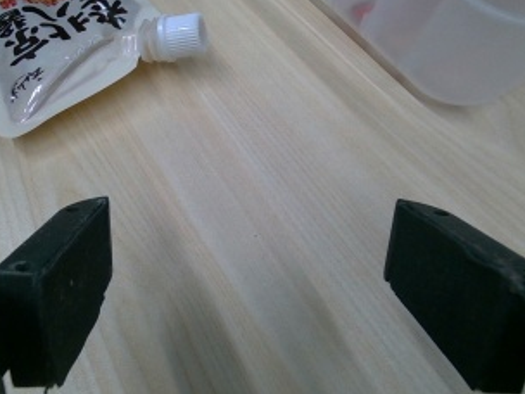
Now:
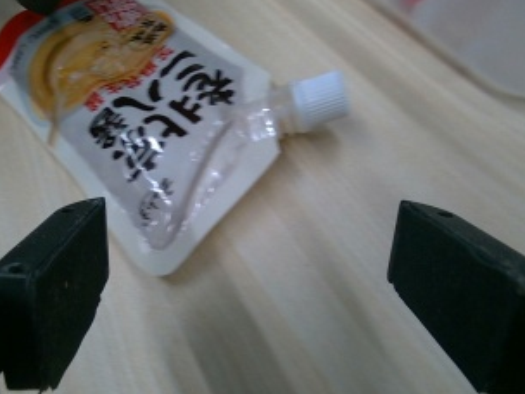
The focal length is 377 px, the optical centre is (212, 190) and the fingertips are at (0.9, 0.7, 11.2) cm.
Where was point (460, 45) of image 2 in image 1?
[399, 55]
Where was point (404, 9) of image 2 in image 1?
[355, 20]
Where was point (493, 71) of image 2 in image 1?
[423, 79]
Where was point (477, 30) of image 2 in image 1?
[412, 41]
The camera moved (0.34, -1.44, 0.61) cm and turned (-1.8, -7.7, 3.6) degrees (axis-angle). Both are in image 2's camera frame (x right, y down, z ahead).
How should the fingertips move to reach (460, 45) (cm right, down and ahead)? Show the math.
In image 1: (399, 55)
Lens distortion: small
Without the rotation = (399, 55) rotated by (1.8, 7.7, -3.6) degrees = (460, 16)
Parallax in y = 16 − 45 = -29 px
Pixels from centre = 16 − 190 = -174 px
Depth = (focal length × move down − pixels from centre × move ahead) / parallax = (377 × (-1.44) − (-174) × 0.61) / (-29) = (-542.88 − (-106.14)) / (-29) = -436.74 / (-29) = 15.1 cm
Right of the camera ≈ 10.1 cm
Down from the camera ≈ -5.9 cm
Offset = (right, down, depth) − fingertips = (10.1, -5.9, 15.1) − (0.9, 0.7, 11.2) = (9.2, -6.6, 3.9) cm
Would closing now pinch that exact spot? no
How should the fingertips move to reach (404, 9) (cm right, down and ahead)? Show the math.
In image 1: (355, 20)
Lens distortion: small
Without the rotation = (355, 20) rotated by (1.8, 7.7, -3.6) degrees = (407, -17)
Parallax in y = -17 − 9 = -26 px
Pixels from centre = -17 − 190 = -207 px
Depth = (focal length × move down − pixels from centre × move ahead) / parallax = (377 × (-1.44) − (-207) × 0.61) / (-26) = (-542.88 − (-126.27)) / (-26) = -416.61 / (-26) = 16.0 cm
Right of the camera ≈ 8.3 cm
Down from the camera ≈ -7.8 cm
Offset = (right, down, depth) − fingertips = (8.3, -7.8, 16.0) − (0.9, 0.7, 11.2) = (7.4, -8.5, 4.8) cm
Would closing now pinch that exact spot? no
